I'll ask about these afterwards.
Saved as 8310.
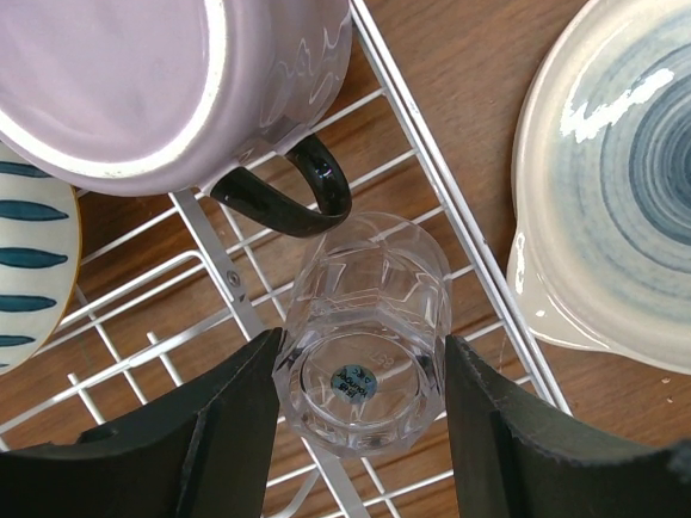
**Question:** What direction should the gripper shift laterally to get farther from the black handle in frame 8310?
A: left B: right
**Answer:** B

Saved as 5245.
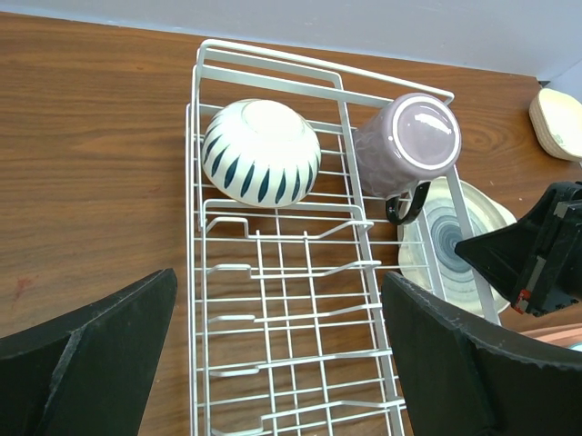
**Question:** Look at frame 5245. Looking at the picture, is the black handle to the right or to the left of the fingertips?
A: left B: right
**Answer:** B

